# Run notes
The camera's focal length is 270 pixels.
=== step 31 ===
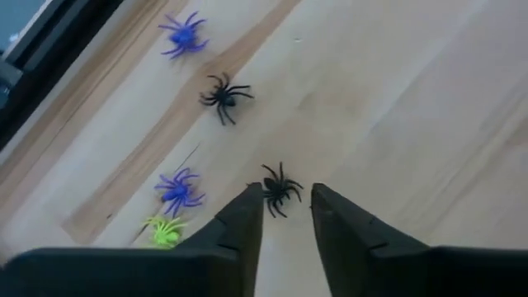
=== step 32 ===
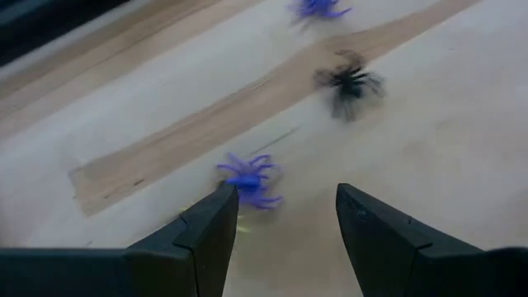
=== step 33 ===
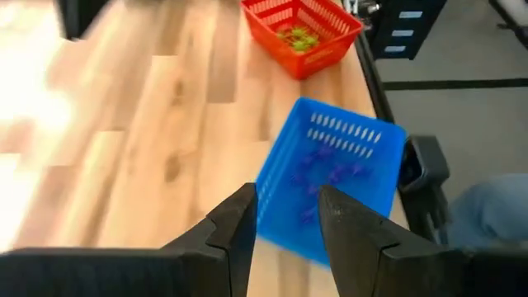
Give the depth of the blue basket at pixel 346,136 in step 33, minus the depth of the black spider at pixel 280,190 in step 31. 129 millimeters
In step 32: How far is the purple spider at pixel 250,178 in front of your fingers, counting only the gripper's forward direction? about 16 millimeters
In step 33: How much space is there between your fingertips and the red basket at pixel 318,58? about 298 millimeters
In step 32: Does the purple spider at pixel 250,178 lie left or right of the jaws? left
